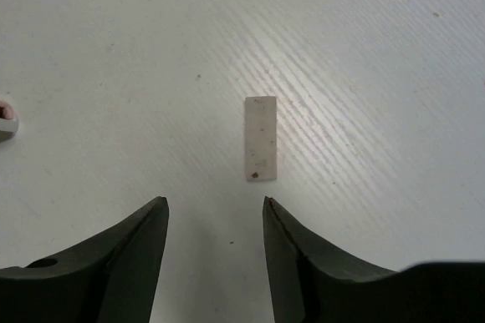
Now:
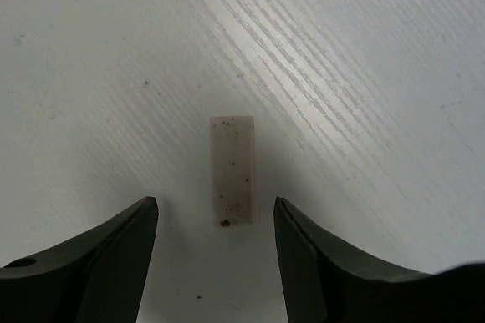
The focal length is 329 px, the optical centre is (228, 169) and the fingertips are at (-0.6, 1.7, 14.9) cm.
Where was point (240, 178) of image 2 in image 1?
[266, 140]
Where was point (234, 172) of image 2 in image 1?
[262, 136]
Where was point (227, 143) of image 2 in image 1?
[257, 114]
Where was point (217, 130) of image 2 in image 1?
[251, 106]
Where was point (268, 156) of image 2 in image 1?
[287, 127]
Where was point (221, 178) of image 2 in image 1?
[252, 140]
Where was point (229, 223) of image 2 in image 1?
[258, 175]
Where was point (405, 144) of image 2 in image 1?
[389, 119]
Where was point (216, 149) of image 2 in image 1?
[250, 119]
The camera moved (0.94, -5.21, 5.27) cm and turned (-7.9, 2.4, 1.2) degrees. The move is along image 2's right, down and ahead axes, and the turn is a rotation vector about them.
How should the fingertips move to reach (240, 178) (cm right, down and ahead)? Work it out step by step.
Same point in image 1: (266, 140)
Lens distortion: small
Without the rotation = (266, 140) rotated by (7.9, -2.4, -1.2) degrees = (252, 93)
Shift in y = 93 - 178 = -85 px
Pixels from centre = 93 - 169 = -76 px
Depth = (focal length * move down - pixels from centre * move ahead) / shift = (329 * (-5.21) - (-76) * 5.27) / (-85) = (-1714.09 - (-400.52)) / (-85) = -1313.57 / (-85) = 15.5 cm
Right of the camera = (x - centre x) * depth / focal length = (240 - 228) * 15.5 / 329 = 0.6 cm
Down from the camera = (y - centre y) * depth / focal length = (178 - 169) * 15.5 / 329 = 0.4 cm
Offset = (right, down, depth) - fingertips = (0.6, 0.4, 15.5) - (-0.6, 1.7, 14.9) = (1.2, -1.3, 0.6) cm
Between the fingers? maybe
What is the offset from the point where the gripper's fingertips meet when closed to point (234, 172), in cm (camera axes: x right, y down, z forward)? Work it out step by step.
Same point in image 1: (262, 136)
Lens distortion: small
Without the rotation = (262, 136) rotated by (7.9, -2.4, -1.2) degrees = (248, 89)
Shift in y = 89 - 172 = -83 px
Pixels from centre = 89 - 169 = -80 px
Depth = (focal length * move down - pixels from centre * move ahead) / shift = (329 * (-5.21) - (-80) * 5.27) / (-83) = (-1714.09 - (-421.6)) / (-83) = -1292.49 / (-83) = 15.6 cm
Right of the camera = (x - centre x) * depth / focal length = (234 - 228) * 15.6 / 329 = 0.3 cm
Down from the camera = (y - centre y) * depth / focal length = (172 - 169) * 15.6 / 329 = 0.1 cm
Offset = (right, down, depth) - fingertips = (0.3, 0.1, 15.6) - (-0.6, 1.7, 14.9) = (0.9, -1.6, 0.7) cm
Between the fingers? no
